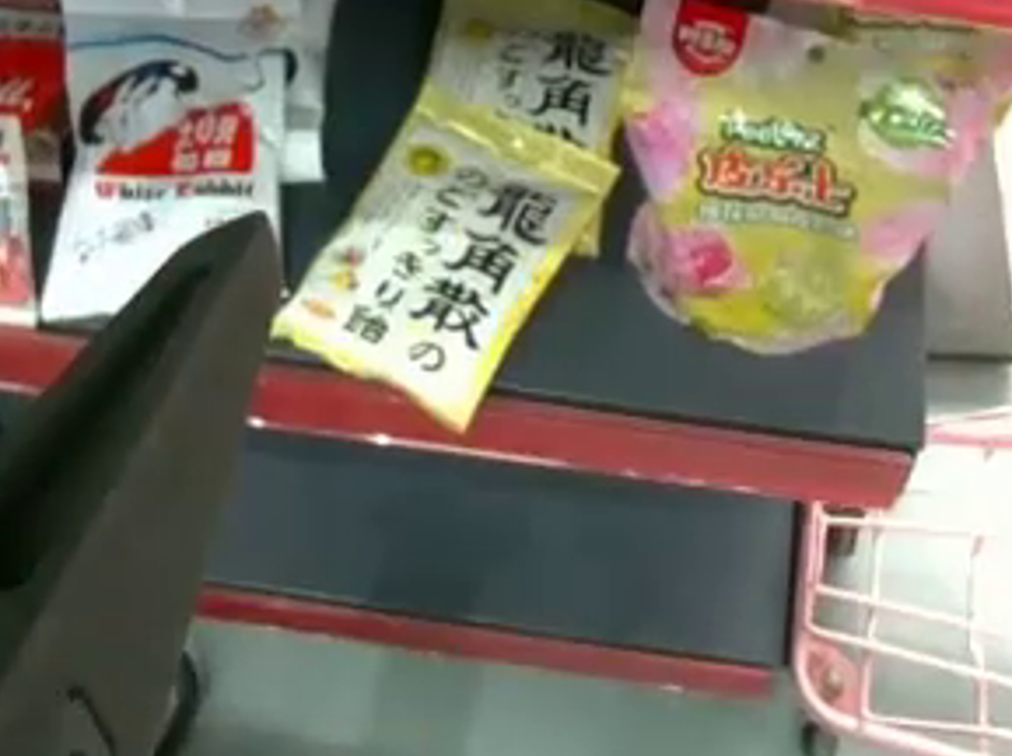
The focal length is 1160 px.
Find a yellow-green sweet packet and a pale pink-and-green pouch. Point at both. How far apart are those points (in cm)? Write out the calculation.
Yellow-green sweet packet: at (446, 239), depth ~ 67.0 cm
Pale pink-and-green pouch: at (789, 190), depth ~ 58.3 cm
Gap in the image plane ~ 18.8 cm
Depth gap = 67.0 - 58.3 = 8.7 cm
Distance = sqrt(gap in the image plane**2 + depth gap**2) = sqrt(18.8**2 + 8.7**2) = 20.7 cm
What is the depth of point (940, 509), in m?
1.181
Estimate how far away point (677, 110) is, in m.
0.575
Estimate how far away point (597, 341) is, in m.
0.678
